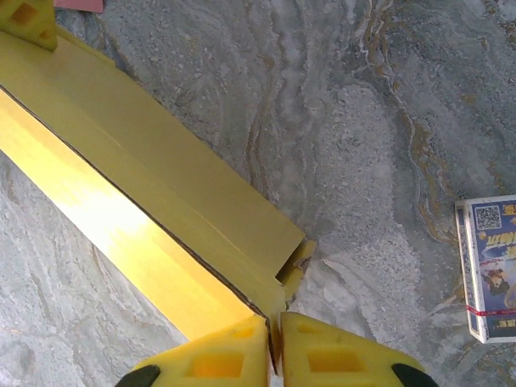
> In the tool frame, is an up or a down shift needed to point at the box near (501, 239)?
Down.
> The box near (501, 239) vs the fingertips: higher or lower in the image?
Higher.
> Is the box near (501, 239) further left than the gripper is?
No.
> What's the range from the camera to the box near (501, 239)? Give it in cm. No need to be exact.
20 cm.
